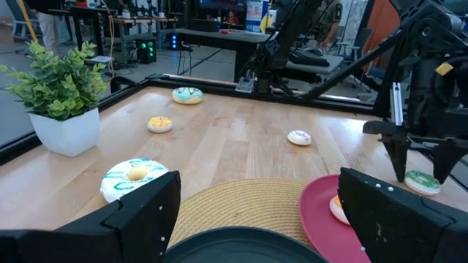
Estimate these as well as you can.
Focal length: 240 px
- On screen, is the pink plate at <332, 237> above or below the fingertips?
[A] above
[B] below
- B
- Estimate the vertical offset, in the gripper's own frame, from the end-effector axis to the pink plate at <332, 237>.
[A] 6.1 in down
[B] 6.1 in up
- A
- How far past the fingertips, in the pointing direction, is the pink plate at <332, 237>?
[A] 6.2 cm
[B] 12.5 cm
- B
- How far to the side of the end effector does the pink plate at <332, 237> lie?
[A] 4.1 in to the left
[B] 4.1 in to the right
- B
